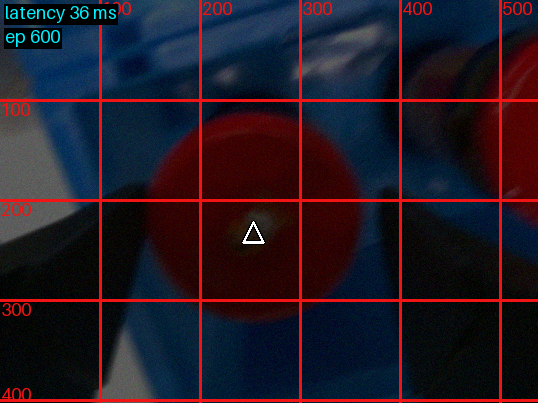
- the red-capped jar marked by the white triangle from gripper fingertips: 1.6 cm.
